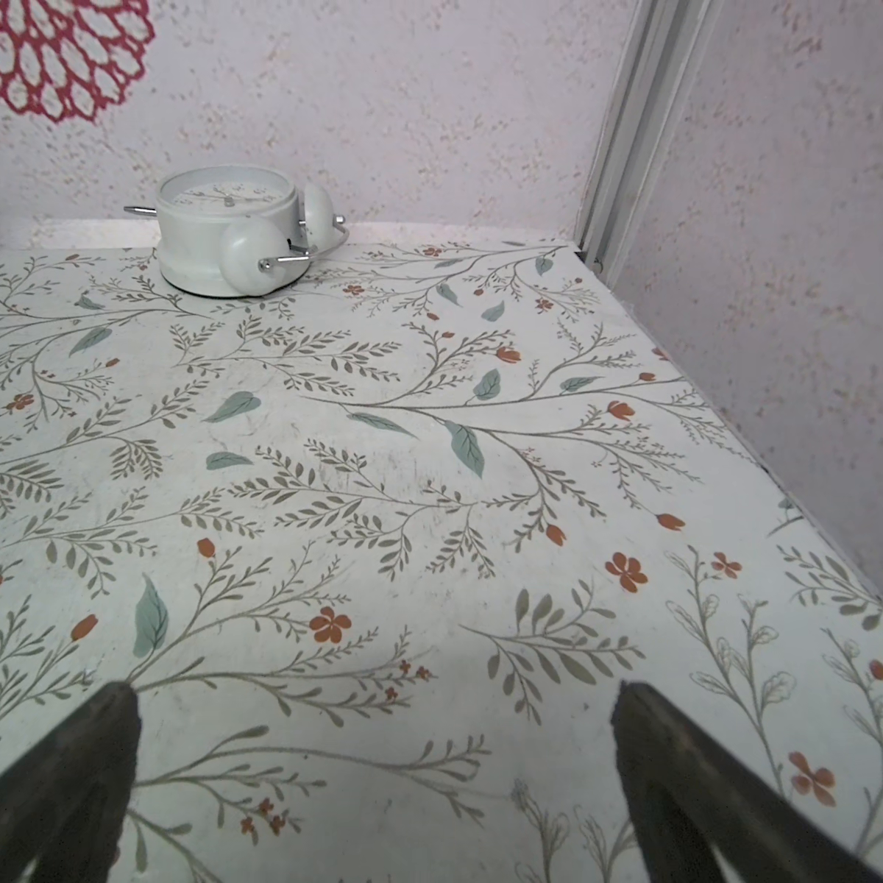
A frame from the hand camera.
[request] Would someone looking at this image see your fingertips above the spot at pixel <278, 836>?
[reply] Yes.
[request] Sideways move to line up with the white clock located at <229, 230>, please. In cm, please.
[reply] For the white clock located at <229, 230>: 10 cm left.
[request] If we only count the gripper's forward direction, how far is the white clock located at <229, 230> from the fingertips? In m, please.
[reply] Approx. 0.28 m.
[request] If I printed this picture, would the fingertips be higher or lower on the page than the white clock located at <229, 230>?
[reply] The fingertips are lower in the picture.
